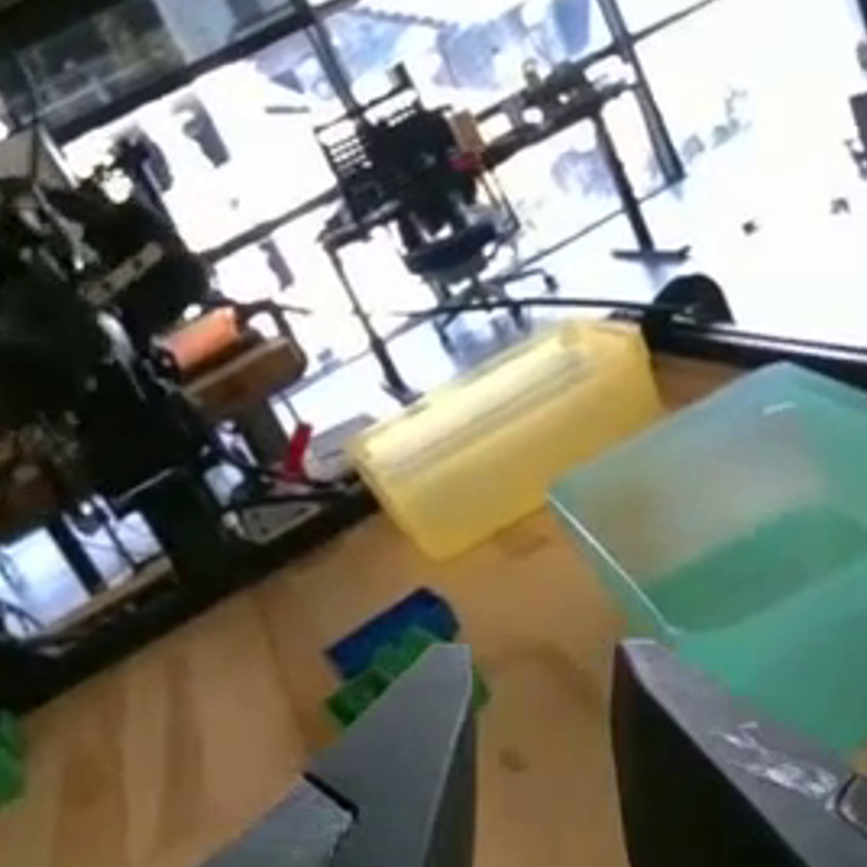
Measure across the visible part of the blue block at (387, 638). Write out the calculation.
Real size ≈ 6.4 cm
Edges: (335, 665), (448, 608)
Size in pixels = √((448 − 335)² + (665 − 608)²) = 127 px
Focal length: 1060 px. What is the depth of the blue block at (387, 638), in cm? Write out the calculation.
Depth = focal length × real size / size in pixels = 1060 × 6.4 / 127 = 53.4 cm
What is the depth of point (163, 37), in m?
3.854
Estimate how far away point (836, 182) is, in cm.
395.8
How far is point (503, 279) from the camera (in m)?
4.141
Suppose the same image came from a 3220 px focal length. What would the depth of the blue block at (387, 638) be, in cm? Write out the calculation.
Depth = focal length × real size / size in pixels = 3220 × 6.4 / 127 = 162.3 cm
